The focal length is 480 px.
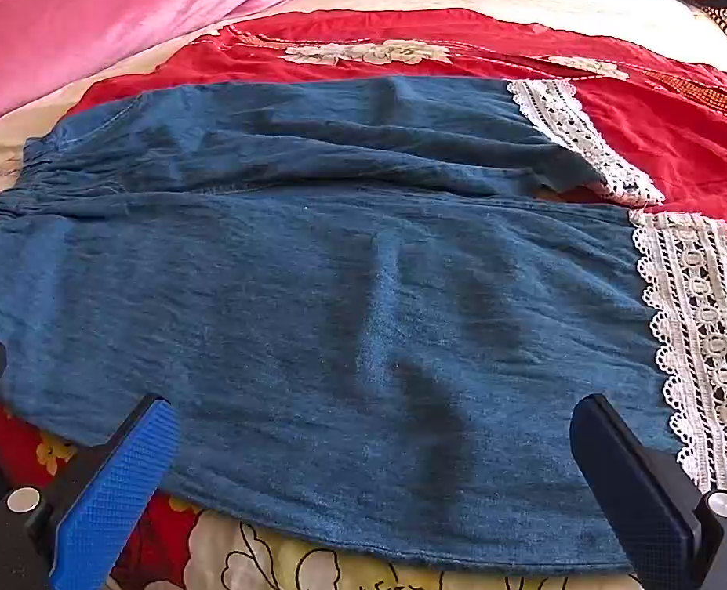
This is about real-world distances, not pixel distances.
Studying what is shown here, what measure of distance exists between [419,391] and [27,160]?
40.0 cm

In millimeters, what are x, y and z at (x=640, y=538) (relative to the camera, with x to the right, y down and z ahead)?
(52, 47, 72)

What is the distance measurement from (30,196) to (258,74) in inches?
10.34

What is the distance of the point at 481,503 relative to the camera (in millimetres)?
163

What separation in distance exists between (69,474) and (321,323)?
156 millimetres

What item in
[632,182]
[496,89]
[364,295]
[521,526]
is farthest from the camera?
[496,89]

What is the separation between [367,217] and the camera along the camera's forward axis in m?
0.272

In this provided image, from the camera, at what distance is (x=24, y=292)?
24.3 cm

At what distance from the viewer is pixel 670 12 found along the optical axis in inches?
36.00

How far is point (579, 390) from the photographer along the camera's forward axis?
0.624 ft

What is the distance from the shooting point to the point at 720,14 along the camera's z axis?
40.66 inches

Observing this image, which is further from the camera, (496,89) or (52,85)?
(52,85)

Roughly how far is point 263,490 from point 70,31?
0.791 m

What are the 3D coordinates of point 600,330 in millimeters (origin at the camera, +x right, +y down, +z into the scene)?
(114, 18, 213)

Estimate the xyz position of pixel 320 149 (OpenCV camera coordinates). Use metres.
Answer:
(-0.028, -0.095, 0.304)

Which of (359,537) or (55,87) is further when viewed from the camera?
(55,87)

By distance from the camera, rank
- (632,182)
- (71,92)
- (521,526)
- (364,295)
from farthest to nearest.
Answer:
(71,92) > (632,182) > (364,295) > (521,526)

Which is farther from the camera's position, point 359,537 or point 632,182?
point 632,182

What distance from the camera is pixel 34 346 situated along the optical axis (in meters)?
0.226

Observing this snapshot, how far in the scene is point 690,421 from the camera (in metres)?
0.171

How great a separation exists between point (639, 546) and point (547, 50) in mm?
635

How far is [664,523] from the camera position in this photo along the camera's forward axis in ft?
0.214

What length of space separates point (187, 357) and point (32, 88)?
667 mm
